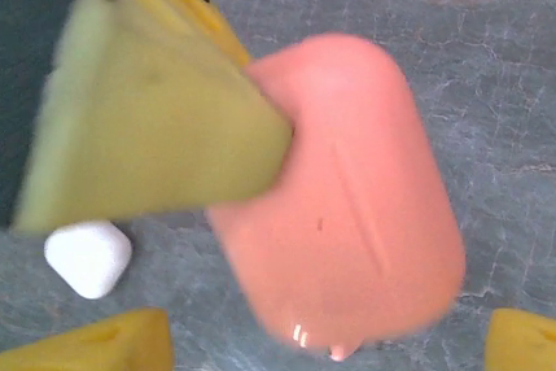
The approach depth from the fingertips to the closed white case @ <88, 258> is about 18.0cm.
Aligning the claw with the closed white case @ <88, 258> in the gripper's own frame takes 14.8cm left and 12.7cm down.
